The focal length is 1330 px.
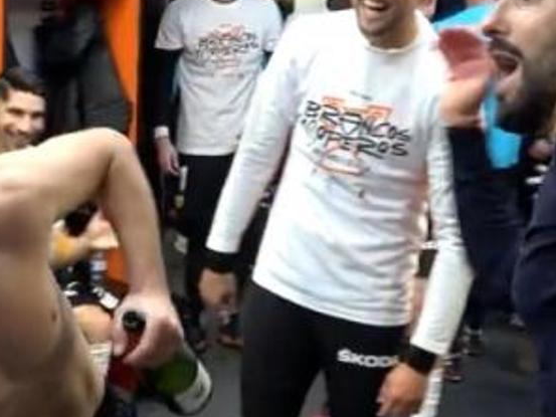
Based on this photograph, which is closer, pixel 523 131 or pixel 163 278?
pixel 523 131

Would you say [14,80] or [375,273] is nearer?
[375,273]

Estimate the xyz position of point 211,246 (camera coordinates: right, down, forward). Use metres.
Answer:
(-0.15, 0.09, 2.97)

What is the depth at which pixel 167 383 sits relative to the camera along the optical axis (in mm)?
2549

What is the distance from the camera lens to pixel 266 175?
300 centimetres

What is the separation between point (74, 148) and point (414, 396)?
88 cm

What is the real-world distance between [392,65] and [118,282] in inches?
81.9

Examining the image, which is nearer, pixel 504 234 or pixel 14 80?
pixel 504 234

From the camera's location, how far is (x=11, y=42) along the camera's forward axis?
5.07m

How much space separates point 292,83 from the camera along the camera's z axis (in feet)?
9.51

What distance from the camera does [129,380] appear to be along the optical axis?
4.29 metres

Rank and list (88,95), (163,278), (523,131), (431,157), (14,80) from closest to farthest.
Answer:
1. (523,131)
2. (163,278)
3. (431,157)
4. (14,80)
5. (88,95)

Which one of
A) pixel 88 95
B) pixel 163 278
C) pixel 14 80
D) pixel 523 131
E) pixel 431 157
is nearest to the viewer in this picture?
pixel 523 131

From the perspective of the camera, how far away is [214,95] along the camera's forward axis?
5375 mm

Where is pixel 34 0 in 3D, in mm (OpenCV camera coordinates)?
(-968, -828, 5277)

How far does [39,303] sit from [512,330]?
3.99m

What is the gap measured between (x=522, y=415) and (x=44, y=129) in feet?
6.41

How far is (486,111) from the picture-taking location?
2.03 m

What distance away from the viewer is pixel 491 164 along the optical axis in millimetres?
2078

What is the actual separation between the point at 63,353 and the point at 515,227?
30.2 inches

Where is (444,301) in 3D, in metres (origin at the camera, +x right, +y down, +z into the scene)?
(0.34, 0.19, 2.70)

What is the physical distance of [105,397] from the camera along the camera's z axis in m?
2.34

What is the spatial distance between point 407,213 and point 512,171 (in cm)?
58
